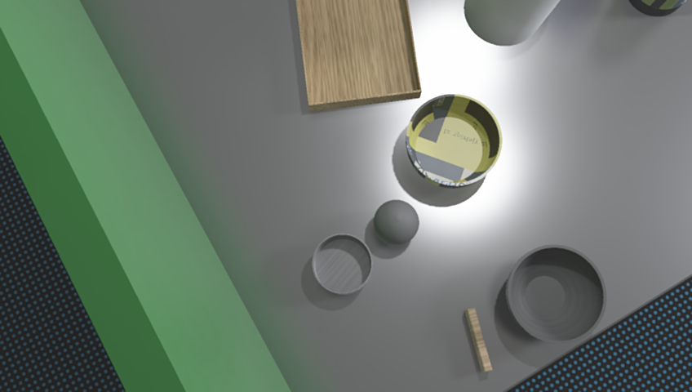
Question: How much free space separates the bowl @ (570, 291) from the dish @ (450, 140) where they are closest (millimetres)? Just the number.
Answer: 73

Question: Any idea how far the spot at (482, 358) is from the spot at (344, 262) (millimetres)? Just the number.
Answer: 143

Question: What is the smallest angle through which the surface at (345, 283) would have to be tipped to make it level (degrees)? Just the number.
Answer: 0

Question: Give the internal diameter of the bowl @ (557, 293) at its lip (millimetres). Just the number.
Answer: 76

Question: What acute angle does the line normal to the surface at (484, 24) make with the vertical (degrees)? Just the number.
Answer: 86

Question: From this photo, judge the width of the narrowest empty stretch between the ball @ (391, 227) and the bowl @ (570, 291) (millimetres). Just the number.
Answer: 85

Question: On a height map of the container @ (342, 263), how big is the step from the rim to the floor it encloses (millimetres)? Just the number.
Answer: 23

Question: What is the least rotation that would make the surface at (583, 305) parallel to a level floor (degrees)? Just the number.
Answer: 49

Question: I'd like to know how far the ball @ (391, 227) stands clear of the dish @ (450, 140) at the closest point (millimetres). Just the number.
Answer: 26

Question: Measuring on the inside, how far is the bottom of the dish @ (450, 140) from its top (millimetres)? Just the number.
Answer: 32

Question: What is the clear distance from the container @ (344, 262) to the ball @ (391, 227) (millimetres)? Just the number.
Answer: 14

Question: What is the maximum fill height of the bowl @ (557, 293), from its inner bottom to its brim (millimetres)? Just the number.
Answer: 34

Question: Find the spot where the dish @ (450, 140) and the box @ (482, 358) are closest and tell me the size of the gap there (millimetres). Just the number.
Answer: 104

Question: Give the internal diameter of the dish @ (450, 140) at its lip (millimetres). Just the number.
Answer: 78

